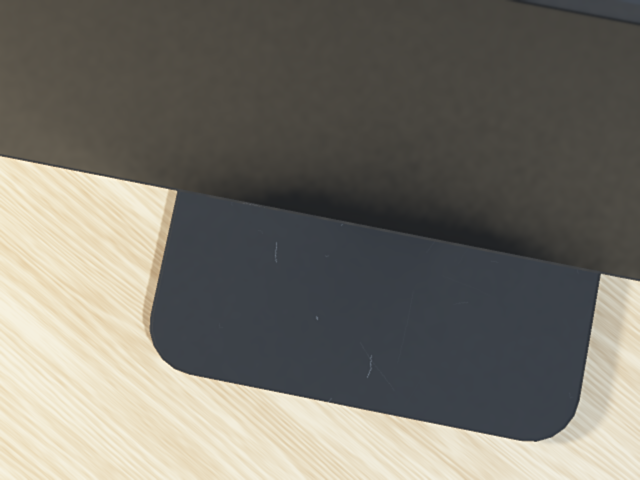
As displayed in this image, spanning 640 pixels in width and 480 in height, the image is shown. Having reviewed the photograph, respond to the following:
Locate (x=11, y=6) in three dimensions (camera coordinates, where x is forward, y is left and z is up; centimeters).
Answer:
(25.4, 7.1, 5.4)

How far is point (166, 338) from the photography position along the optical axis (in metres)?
0.556

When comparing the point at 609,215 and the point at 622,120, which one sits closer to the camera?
the point at 622,120

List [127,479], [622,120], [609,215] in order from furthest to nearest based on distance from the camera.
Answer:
[127,479] → [609,215] → [622,120]

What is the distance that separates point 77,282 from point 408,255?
0.171 metres

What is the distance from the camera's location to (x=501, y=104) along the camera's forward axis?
25.4 centimetres

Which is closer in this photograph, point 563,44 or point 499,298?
point 563,44

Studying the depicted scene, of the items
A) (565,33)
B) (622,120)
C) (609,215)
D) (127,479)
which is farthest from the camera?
(127,479)

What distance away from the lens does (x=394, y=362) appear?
55.4cm

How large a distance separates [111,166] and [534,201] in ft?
0.622

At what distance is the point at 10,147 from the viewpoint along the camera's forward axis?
0.467m

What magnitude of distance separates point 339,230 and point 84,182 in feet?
0.445

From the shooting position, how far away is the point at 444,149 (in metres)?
0.311

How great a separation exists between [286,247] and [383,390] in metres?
0.087

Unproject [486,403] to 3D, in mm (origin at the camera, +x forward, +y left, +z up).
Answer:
(552, -83, -82)

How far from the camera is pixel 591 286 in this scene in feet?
1.833

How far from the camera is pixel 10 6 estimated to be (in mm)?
254

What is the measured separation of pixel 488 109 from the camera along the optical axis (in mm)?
260

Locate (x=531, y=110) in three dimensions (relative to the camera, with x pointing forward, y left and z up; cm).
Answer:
(25.4, -4.9, 3.0)

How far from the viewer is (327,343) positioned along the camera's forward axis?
0.556 m

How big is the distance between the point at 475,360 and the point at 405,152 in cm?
25.1

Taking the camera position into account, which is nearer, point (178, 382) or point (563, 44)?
point (563, 44)

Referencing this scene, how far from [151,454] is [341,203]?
19.5 cm
